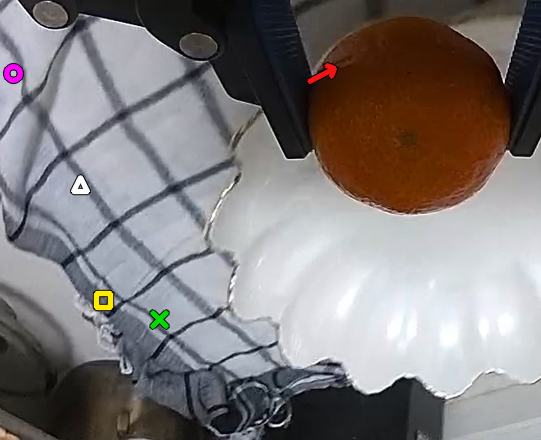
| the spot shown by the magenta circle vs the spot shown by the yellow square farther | the spot shown by the yellow square |
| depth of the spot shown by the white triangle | 336 mm |
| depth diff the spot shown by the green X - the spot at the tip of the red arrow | 326 mm |
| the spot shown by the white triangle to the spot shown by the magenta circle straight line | 90 mm |
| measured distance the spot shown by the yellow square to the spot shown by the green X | 51 mm |
